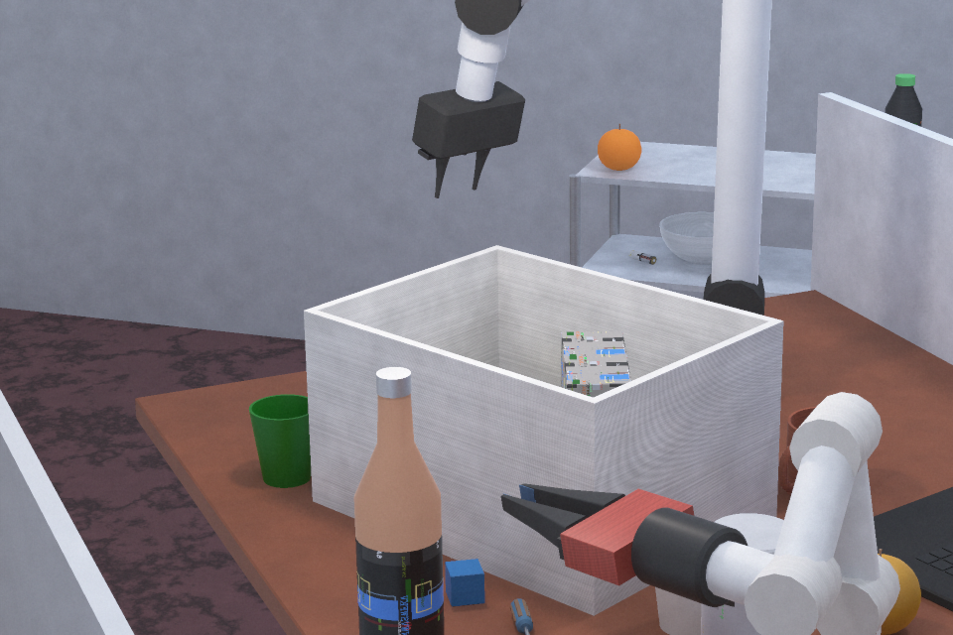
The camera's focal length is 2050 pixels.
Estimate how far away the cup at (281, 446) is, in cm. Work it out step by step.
True size ≈ 10.7 cm
Endpoints: (277, 395), (285, 487)
Apparent size = √((285 − 277)² + (487 − 395)²) = 92 px
Depth = focal length × true size ÷ apparent size = 2050 × 10.7 ÷ 92 = 238.4 cm
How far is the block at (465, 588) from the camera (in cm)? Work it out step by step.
True size ≈ 4.2 cm
Endpoints: (462, 561), (467, 604)
Apparent size = √((467 − 462)² + (604 − 561)²) = 43 px
Depth = focal length × true size ÷ apparent size = 2050 × 4.2 ÷ 43 = 200.2 cm
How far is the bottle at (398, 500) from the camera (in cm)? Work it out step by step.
True size ≈ 7.5 cm
Endpoints: (354, 502), (440, 500)
Apparent size = √((440 − 354)² + (502 − 500)²) = 86 px
Depth = focal length × true size ÷ apparent size = 2050 × 7.5 ÷ 86 = 178.8 cm
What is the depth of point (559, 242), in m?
4.726
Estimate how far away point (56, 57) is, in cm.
501.0
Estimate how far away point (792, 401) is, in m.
2.477
